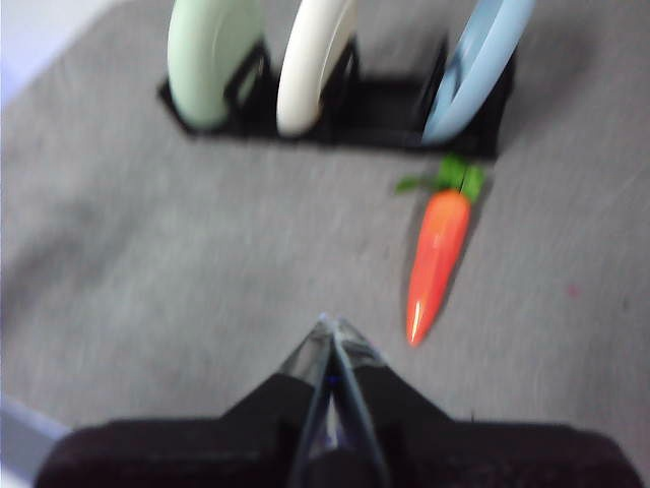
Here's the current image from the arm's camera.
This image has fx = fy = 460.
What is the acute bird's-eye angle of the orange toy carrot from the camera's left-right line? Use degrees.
66°.
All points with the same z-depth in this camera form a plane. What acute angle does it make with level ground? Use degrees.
37°.
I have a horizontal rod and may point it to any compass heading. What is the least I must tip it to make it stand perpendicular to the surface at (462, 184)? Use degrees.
63°.
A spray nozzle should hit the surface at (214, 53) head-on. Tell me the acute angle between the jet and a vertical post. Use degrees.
70°.
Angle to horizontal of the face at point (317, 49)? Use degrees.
76°.
